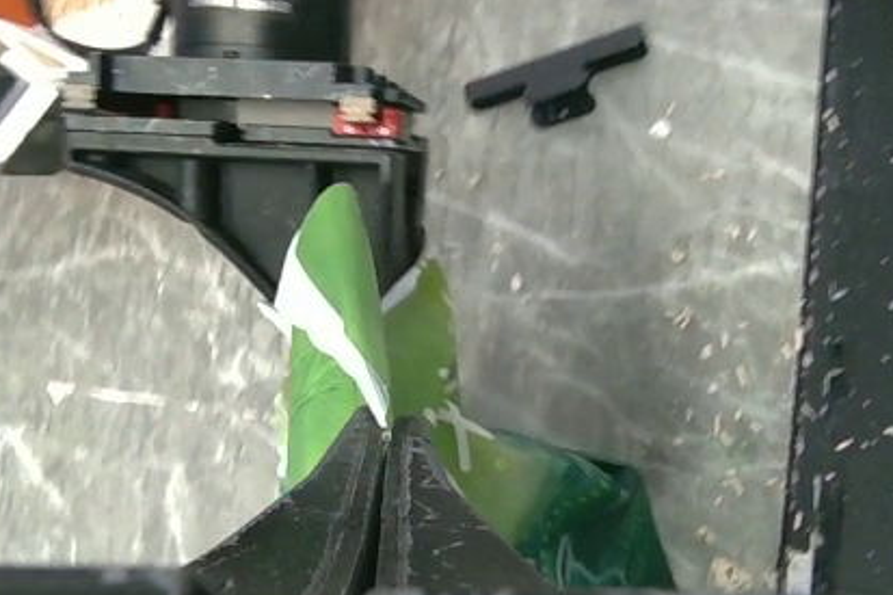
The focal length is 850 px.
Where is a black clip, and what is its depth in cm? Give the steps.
Location: (552, 85)
Edge pixels: (551, 55), (573, 118)
Size in pixels = sqrt((573 - 551)^2 + (118 - 55)^2) = 67 px
True size: about 3.7 cm
Depth = focal length * true size / size in pixels = 850 * 3.7 / 67 = 46.9 cm
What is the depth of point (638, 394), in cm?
38.6
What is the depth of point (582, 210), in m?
0.43
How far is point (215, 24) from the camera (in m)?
0.24
